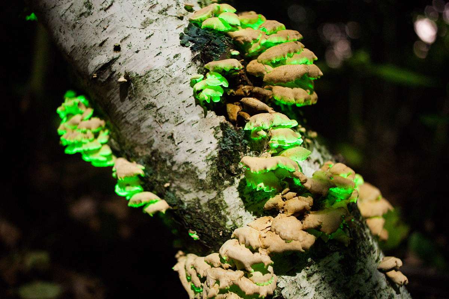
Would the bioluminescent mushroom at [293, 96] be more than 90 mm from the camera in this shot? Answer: yes
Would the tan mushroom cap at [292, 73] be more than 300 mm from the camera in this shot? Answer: no
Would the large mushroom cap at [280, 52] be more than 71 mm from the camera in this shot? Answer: yes
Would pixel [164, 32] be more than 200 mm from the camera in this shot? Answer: no
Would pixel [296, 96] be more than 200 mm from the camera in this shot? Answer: no
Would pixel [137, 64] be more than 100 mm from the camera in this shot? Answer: yes
